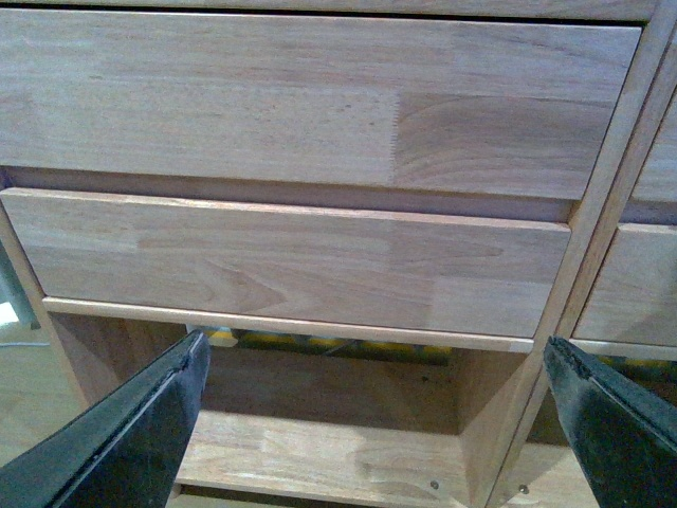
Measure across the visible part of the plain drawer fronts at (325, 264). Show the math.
Physical span ≈ 54.9 cm
Opposite edges: (21, 243), (553, 281)
Span in pixels = √((553 - 21)² + (281 - 243)²) = 533 px
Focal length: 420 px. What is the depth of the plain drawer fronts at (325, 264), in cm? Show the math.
Distance from the camera = focal length · physical span / span in pixels = 420 · 54.9 / 533 = 43.3 cm
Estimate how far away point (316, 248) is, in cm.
41.1
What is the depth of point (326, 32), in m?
0.308
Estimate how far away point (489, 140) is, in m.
0.338
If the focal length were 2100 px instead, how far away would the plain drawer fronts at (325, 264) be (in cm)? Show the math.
Distance from the camera = focal length · physical span / span in pixels = 2100 · 54.9 / 533 = 216.3 cm
